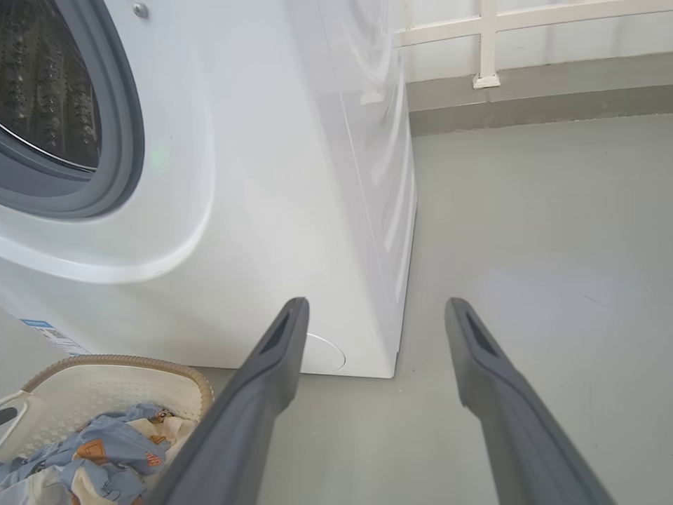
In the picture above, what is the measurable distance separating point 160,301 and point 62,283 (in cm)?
12.8

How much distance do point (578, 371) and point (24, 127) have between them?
2.509 ft

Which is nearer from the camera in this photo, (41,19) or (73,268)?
(73,268)

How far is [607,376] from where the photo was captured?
1.211 ft

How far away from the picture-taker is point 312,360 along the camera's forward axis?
438 millimetres

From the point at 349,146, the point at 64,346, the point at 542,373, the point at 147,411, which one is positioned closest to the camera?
the point at 349,146

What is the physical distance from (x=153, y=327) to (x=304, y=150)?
1.184 feet

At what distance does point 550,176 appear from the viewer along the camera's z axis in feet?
2.112

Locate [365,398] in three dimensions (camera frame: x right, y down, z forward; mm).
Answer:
(38, 187, 438)

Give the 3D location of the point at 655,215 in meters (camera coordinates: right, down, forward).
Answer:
(0.530, -0.061, 0.509)

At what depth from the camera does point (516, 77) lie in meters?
0.828

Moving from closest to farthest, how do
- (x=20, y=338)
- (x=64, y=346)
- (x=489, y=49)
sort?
(x=64, y=346) → (x=20, y=338) → (x=489, y=49)

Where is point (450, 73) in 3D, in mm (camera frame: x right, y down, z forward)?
(303, -478, 874)

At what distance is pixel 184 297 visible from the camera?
0.382 m

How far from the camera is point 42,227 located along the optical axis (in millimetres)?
384

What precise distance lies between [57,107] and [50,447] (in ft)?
1.554

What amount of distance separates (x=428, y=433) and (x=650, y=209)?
526 mm

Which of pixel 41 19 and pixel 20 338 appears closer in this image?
pixel 41 19

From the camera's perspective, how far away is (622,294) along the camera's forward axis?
43.4 cm

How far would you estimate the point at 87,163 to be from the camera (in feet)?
1.395

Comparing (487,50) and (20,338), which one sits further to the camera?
(487,50)

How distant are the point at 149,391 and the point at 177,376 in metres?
0.101

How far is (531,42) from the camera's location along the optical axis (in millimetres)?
799
